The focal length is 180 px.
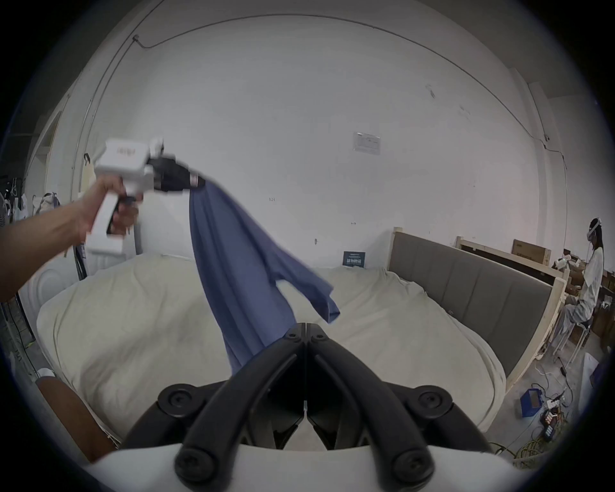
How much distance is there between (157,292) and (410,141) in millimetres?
1980

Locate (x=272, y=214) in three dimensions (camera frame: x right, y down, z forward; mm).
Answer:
(-252, -228, 1267)

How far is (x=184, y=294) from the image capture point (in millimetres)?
671

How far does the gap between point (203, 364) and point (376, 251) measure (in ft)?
4.354

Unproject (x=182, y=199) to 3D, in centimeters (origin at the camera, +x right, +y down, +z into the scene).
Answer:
(-99.3, -37.3, 119.3)

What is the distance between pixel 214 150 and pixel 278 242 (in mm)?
873

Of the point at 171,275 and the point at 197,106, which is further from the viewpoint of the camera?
the point at 197,106

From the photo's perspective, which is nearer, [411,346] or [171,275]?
[411,346]

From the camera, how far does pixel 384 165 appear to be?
124.2 cm

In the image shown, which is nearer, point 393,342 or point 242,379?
point 242,379

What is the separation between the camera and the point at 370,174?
4.107 feet

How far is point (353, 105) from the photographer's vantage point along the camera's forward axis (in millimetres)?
1127

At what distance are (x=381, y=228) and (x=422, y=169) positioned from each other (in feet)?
2.160

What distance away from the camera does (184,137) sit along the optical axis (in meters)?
1.086

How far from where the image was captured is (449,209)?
4.411 ft

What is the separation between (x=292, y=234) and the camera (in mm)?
1307

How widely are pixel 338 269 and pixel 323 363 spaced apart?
1.204 metres

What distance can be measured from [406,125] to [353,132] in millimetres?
526

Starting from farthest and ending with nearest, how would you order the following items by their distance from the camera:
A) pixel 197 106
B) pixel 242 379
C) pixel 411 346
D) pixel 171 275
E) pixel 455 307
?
pixel 197 106 → pixel 171 275 → pixel 455 307 → pixel 411 346 → pixel 242 379

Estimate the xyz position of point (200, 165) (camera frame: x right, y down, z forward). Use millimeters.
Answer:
(-820, -619, 1152)

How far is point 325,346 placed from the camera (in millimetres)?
80

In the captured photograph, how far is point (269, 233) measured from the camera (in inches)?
50.91

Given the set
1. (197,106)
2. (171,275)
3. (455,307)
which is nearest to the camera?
(455,307)
